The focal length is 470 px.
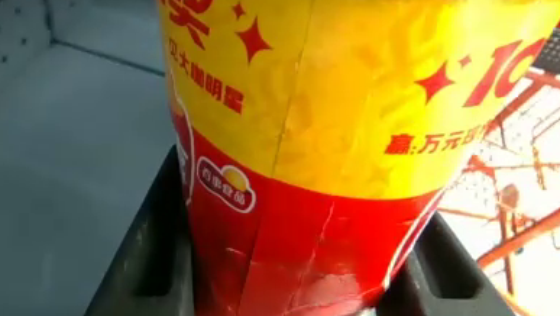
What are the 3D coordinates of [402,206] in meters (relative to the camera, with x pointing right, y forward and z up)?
(0.017, 0.066, -0.007)

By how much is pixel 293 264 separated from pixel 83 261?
21.0cm

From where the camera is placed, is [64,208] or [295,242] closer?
[295,242]

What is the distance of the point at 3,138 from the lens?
29.4 centimetres

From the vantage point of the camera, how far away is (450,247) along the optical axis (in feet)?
0.287

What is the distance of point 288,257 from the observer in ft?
0.233

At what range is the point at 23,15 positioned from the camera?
0.327m

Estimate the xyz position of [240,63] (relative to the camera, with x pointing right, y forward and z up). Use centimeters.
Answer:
(-0.4, 5.4, 1.1)

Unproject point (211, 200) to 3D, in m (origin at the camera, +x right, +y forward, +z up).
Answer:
(-0.010, 0.071, -0.006)

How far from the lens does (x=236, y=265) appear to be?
0.249ft

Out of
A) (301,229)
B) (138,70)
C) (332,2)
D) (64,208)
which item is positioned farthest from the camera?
(138,70)

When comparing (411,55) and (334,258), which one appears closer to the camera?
(411,55)

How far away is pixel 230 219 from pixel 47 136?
0.274 metres

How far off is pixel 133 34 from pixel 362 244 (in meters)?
0.371

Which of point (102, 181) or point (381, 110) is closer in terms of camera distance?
point (381, 110)

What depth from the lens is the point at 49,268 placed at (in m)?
0.240

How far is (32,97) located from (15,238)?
11.8 centimetres

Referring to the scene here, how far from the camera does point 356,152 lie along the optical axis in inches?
2.26

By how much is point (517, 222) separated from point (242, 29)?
104.7 centimetres

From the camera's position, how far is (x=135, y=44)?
387 millimetres

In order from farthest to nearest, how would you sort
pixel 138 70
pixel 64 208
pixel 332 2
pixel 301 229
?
1. pixel 138 70
2. pixel 64 208
3. pixel 301 229
4. pixel 332 2

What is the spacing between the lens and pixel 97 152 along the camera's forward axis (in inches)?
11.86

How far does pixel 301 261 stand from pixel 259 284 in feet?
0.033
